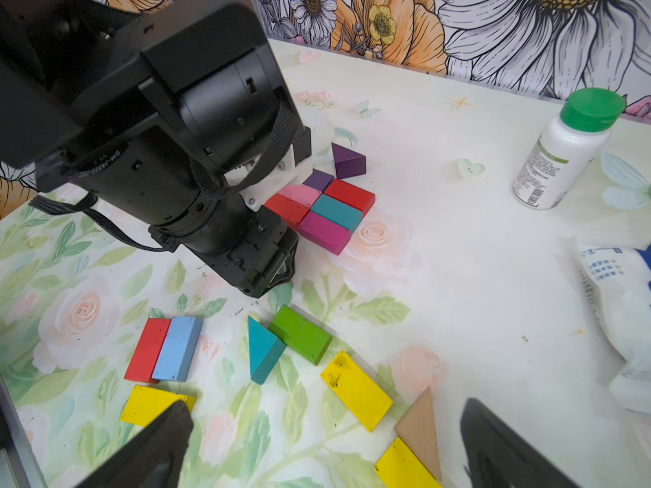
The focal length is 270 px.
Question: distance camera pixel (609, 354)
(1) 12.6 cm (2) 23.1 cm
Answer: 2

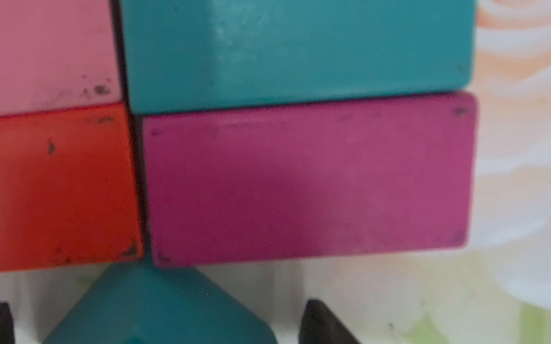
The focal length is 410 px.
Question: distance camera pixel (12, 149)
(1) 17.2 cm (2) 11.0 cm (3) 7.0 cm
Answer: 3

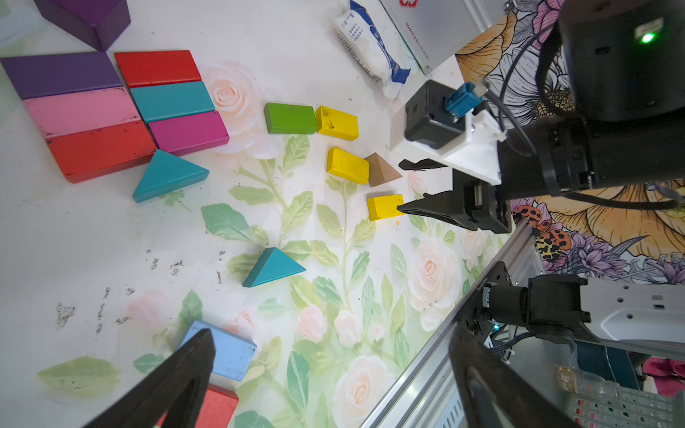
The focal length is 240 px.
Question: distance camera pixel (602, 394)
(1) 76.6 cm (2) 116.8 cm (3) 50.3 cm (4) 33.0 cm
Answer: 3

